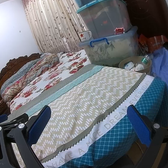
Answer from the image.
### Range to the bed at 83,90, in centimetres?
Approx. 44.1 centimetres.

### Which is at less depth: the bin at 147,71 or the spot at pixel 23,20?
The bin at 147,71.

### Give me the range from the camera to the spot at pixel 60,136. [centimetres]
Approx. 25.9 centimetres.

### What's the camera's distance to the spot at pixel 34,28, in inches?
Approx. 78.0 inches.

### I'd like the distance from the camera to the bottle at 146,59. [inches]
Approx. 18.0 inches.

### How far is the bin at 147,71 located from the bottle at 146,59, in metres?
Approx. 0.084 metres.

